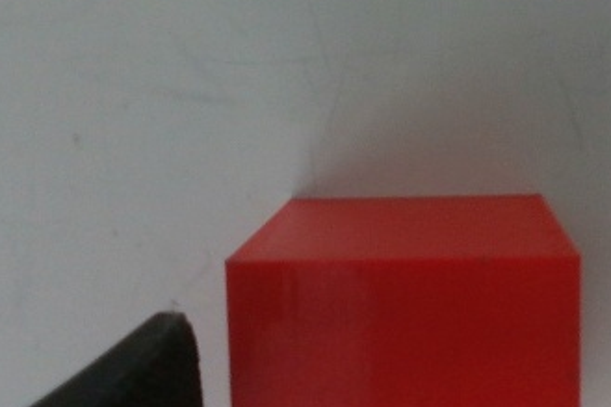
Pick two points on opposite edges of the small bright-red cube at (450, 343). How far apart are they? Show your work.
Physical span ≈ 4.9 cm
Edge pixels: (229, 343), (580, 343)
Span in the image = 580 − 229 = 351 px
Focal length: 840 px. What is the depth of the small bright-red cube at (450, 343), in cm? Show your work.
Depth = focal length × physical span / span in the image = 840 × 4.9 / 351 = 11.7 cm
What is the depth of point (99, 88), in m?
0.167
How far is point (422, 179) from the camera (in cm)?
16.8
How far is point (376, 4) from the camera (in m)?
0.164
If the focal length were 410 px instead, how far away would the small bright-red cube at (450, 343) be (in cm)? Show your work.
Depth = focal length × physical span / span in the image = 410 × 4.9 / 351 = 5.7 cm
